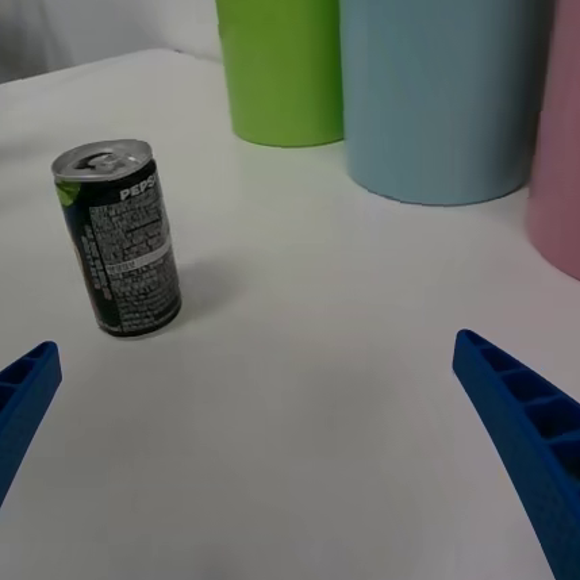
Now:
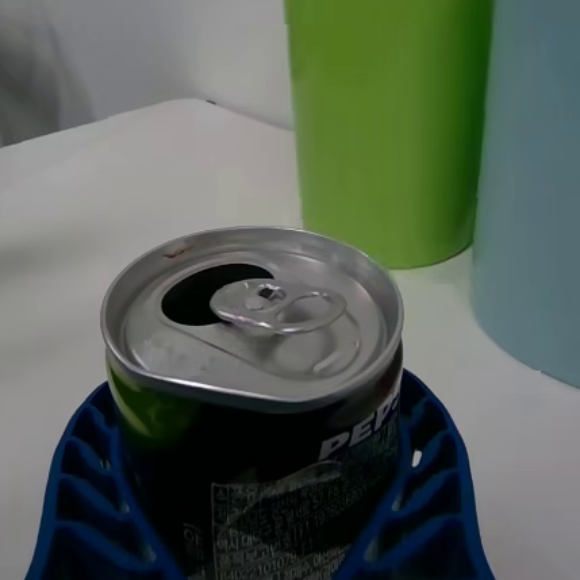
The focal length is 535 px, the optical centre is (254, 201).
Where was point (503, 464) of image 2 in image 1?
[332, 242]
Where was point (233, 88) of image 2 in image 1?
[193, 35]
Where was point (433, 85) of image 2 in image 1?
out of view
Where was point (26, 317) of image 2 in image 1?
[4, 182]
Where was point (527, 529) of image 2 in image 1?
[335, 268]
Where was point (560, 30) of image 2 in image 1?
out of view
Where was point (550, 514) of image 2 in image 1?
[353, 262]
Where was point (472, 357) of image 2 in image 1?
[333, 193]
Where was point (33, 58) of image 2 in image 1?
[22, 26]
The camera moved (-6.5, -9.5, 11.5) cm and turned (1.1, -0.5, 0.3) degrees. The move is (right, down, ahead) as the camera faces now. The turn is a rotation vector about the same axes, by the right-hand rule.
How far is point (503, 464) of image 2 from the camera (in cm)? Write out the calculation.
In image 1: (332, 242)
Lens distortion: small
Without the rotation = (332, 242) rotated by (-1.1, 0.5, -0.3) degrees = (337, 252)
Shift in y = 252 − 464 = -212 px
Pixels from centre = 252 − 201 = 51 px
Depth = (focal length × move down − pixels from centre × move ahead) ÷ shift = (535 × (-9.5) − 51 × 11.5) ÷ (-212) = (-5082.5 − 586.5) ÷ (-212) = -5669 ÷ (-212) = 26.7 cm
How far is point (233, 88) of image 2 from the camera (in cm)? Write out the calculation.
In image 1: (193, 35)
Lens distortion: small
Without the rotation = (193, 35) rotated by (-1.1, 0.5, -0.3) degrees = (197, 47)
Shift in y = 47 − 88 = -41 px
Pixels from centre = 47 − 201 = -154 px
Depth = (focal length × move down − pixels from centre × move ahead) ÷ shift = (535 × (-9.5) − (-154) × 11.5) ÷ (-41) = (-5082.5 − (-1771)) ÷ (-41) = -3311.5 ÷ (-41) = 80.8 cm
